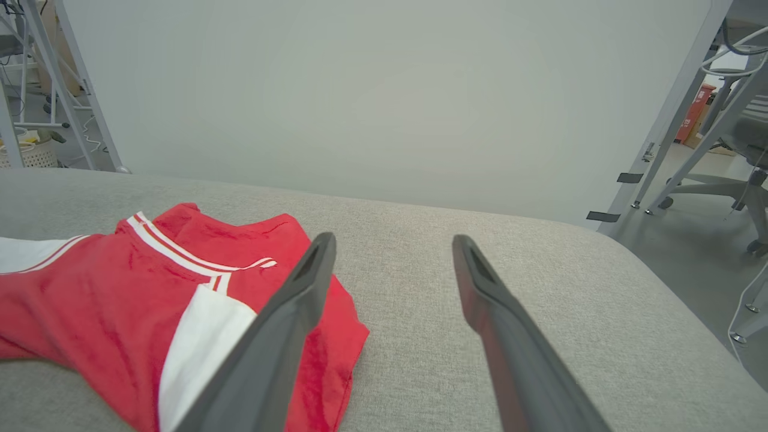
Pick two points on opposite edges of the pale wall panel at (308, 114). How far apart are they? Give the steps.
Real size: about 118.0 cm
Endpoints: (104, 114), (657, 114)
Size in the image = 657 - 104 = 553 px
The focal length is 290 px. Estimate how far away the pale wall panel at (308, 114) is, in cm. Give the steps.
Depth = focal length * real size / size in the image = 290 * 118.0 / 553 = 61.9 cm
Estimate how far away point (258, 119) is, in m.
0.63
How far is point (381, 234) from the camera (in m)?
0.36
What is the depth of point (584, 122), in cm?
54.0
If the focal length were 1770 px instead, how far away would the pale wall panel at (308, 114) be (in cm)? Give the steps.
Depth = focal length * real size / size in the image = 1770 * 118.0 / 553 = 377.7 cm
